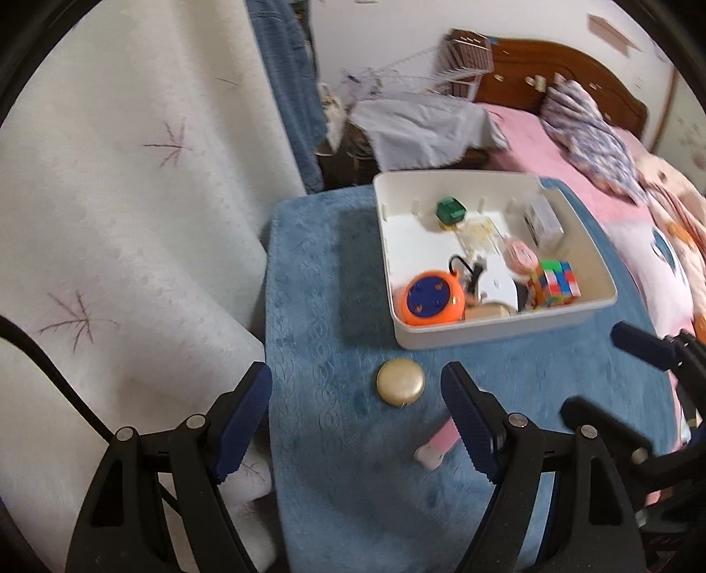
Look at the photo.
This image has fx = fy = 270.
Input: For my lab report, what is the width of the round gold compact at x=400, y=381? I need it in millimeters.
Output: 55 mm
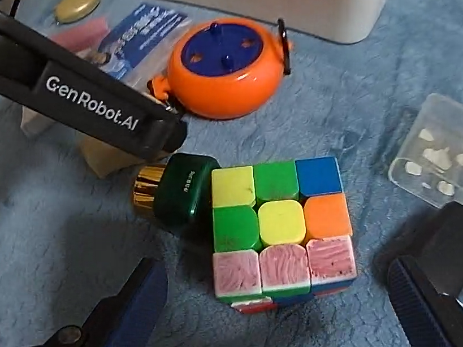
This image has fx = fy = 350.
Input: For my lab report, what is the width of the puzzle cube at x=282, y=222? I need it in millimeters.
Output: 18 mm
